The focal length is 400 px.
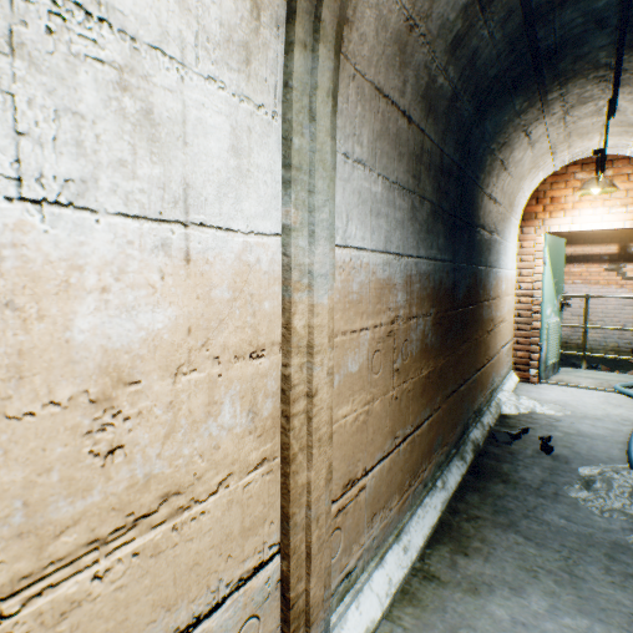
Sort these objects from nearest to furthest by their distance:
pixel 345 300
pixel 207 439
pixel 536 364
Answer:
pixel 207 439 → pixel 345 300 → pixel 536 364

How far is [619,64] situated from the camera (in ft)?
8.88

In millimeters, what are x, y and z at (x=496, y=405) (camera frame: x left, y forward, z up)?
(-1961, 4616, -969)

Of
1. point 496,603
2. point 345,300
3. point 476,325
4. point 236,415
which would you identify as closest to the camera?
point 236,415

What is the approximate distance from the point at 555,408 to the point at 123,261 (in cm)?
519

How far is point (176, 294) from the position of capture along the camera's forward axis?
86 cm

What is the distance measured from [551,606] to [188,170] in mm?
2379

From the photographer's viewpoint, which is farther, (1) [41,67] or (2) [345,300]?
(2) [345,300]

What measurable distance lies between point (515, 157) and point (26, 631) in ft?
15.7

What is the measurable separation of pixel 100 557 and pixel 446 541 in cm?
213

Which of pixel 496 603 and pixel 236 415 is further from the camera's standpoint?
pixel 496 603

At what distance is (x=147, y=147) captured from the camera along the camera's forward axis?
0.77 metres

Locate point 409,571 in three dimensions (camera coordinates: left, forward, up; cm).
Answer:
(-46, 210, -128)

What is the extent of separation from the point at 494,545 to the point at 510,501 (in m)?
0.55

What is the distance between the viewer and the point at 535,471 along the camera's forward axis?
10.7ft

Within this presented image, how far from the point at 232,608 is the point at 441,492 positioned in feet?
6.46

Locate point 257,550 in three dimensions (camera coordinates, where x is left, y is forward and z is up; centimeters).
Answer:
(18, 117, -67)

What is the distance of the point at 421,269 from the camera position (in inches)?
91.3

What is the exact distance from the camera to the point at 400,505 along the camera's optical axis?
2.22 meters

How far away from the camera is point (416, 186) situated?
2175 mm

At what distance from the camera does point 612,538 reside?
247 centimetres

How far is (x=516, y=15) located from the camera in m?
2.25

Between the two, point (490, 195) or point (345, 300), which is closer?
point (345, 300)
